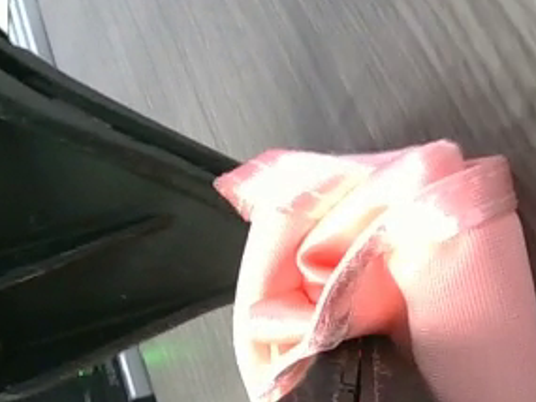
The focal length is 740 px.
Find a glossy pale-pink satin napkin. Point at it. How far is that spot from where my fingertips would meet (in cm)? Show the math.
Where the fingertips would meet: pixel (357, 347), depth ≈ 14.9 cm
Glossy pale-pink satin napkin: pixel (399, 245), depth ≈ 11.2 cm
Forward = object depth − fingertip depth = 11.2 − 14.9 = -3.7 cm
Right of the fingertips ≈ 0.7 cm
Down from the fingertips ≈ -2.0 cm
Total distance = √(forward² + right² + down²) = √((-3.7)² + 0.7² + (-2.0)²) = 4.3 cm
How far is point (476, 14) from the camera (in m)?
0.128
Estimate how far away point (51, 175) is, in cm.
14.4
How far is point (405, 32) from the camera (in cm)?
14.7
